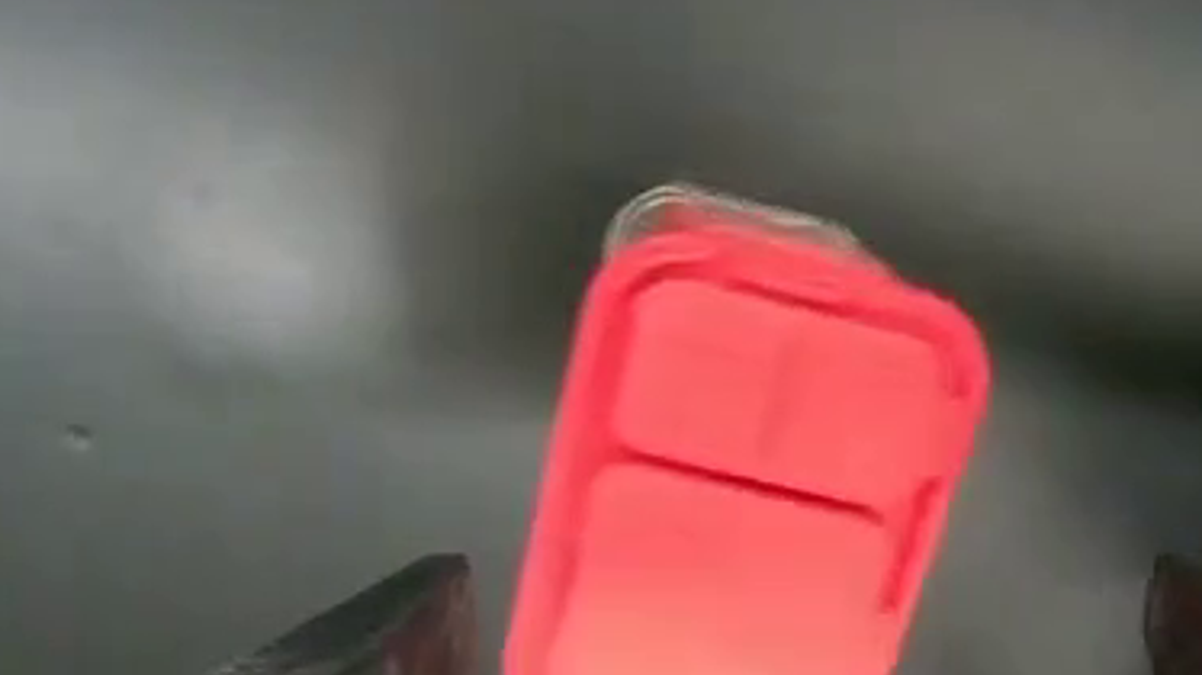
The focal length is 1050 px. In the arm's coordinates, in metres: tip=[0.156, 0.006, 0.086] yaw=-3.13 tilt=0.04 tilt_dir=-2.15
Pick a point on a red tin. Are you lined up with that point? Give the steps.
Red tin: pixel (744, 496)
Spot straight below the gripper: (821, 548)
Error right in the image ≈ -0.009 m
Error up in the image ≈ 0.007 m
Image right, in the arm's axes = (cos(yaw), sin(yaw)) = (cos(-3.13), sin(-3.13)) = (-1.000, -0.012)
Image up, in the arm's axes = (-sin(yaw), cos(yaw)) = (0.012, -1.000)
Move = error right · image right + error up · image up = -0.009 · (-1.000, -0.012) + 0.007 · (0.012, -1.000) = (0.009, -0.007) m
New position = tip + move = (0.156, 0.006) + (0.009, -0.007) = (0.165, -0.001) m
Length of the move = √(0.009² + (-0.007)²) = 0.011 m
Lined up (within 0.02 m)? 0.011 < 0.02, so yes
